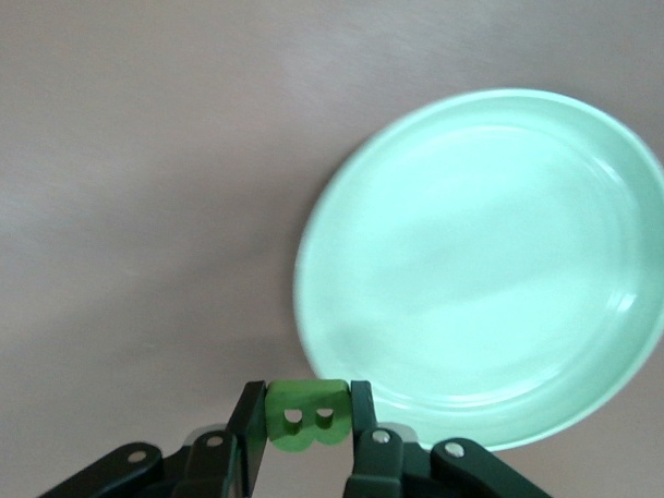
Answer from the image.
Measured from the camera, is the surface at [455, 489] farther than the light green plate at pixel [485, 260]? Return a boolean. False
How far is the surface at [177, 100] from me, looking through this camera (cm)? About 21.0 cm
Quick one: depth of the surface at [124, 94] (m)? About 0.209 m
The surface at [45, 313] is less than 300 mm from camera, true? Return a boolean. True
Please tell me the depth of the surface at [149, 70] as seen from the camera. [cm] About 20.6 cm
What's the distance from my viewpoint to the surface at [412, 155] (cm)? About 21.4 cm
